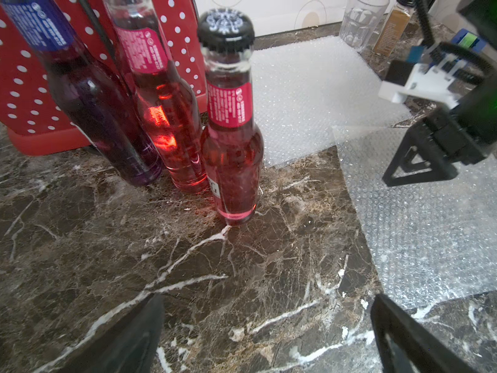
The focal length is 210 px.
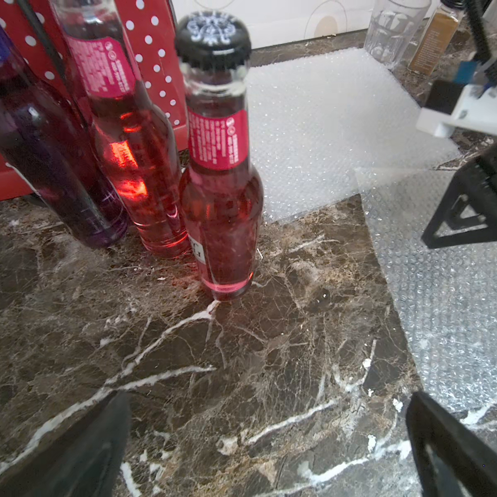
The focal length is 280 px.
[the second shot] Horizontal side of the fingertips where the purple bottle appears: left
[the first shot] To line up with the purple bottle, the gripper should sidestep left.
